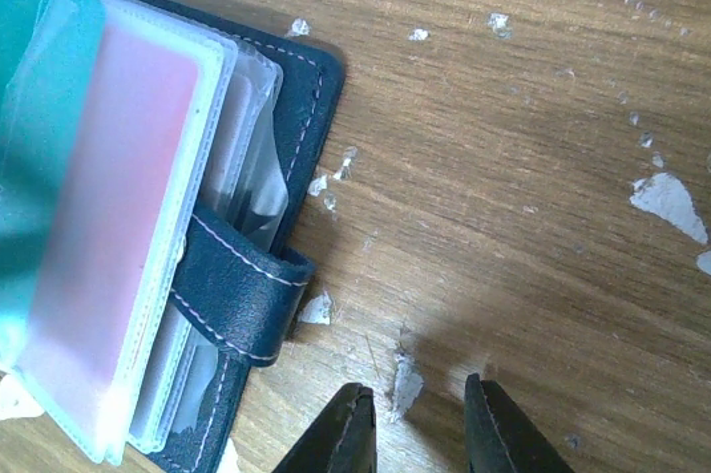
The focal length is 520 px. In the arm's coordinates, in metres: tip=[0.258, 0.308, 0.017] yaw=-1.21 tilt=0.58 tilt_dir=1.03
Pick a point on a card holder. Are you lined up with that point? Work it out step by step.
Card holder: pixel (237, 291)
Where the gripper would land: (431, 402)
Error right in the picture ≈ -0.033 m
Error up in the picture ≈ 0.022 m
Picture right, in the arm's axes = (cos(yaw), sin(yaw)) = (cos(-1.21), sin(-1.21)) = (0.353, -0.936)
Picture up, in the arm's axes = (-sin(yaw), cos(yaw)) = (0.936, 0.353)
Move = error right × picture right + error up × picture up = -0.033 × (0.353, -0.936) + 0.022 × (0.936, 0.353) = (0.009, 0.039) m
New position = tip + move = (0.258, 0.308) + (0.009, 0.039) = (0.267, 0.347) m
Length of the move = √(0.009² + 0.039²) = 0.040 m
Lined up (within 0.02 m)? 0.040 ≥ 0.02, so no
